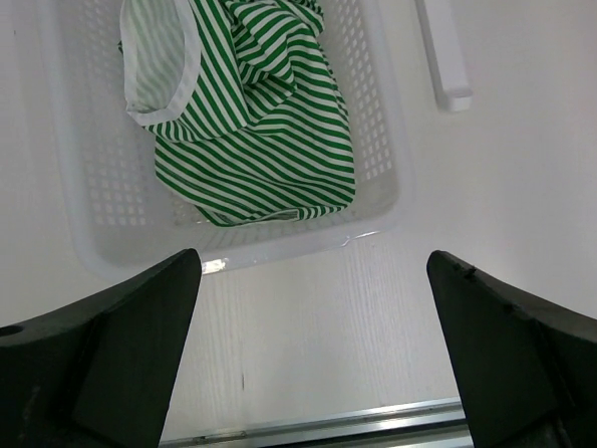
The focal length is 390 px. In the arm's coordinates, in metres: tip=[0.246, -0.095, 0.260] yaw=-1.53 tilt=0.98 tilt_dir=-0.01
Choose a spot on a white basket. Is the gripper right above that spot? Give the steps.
White basket: at (391, 182)
Spot straight below the gripper: (305, 257)
Gap right in the image: about 0.070 m
Gap up in the image: about 0.060 m
Image right, in the arm's axes = (cos(yaw), sin(yaw)) = (cos(-1.53), sin(-1.53)) = (0.041, -0.999)
Image up, in the arm's axes = (-sin(yaw), cos(yaw)) = (0.999, 0.041)
Move = gap right * image right + gap up * image up = 0.070 * (0.041, -0.999) + 0.060 * (0.999, 0.041) = (0.063, -0.067) m
Goal = tip + move = (0.246, -0.095) + (0.063, -0.067) = (0.309, -0.162) m
Length of the move = sqrt(0.063^2 + (-0.067)^2) = 0.092 m
Lined up (within 0.02 m)? 0.092 >= 0.02, so no
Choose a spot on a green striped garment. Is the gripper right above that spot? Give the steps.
Green striped garment: at (251, 117)
Spot straight below the gripper: (305, 257)
Gap right in the image: about -0.048 m
Gap up in the image: about 0.123 m
Image right, in the arm's axes = (cos(yaw), sin(yaw)) = (cos(-1.53), sin(-1.53)) = (0.041, -0.999)
Image up, in the arm's axes = (-sin(yaw), cos(yaw)) = (0.999, 0.041)
Move = gap right * image right + gap up * image up = -0.048 * (0.041, -0.999) + 0.123 * (0.999, 0.041) = (0.121, 0.053) m
Goal = tip + move = (0.246, -0.095) + (0.121, 0.053) = (0.367, -0.042) m
Length of the move = sqrt(0.121^2 + 0.053^2) = 0.132 m
Lined up (within 0.02 m)? 0.132 >= 0.02, so no
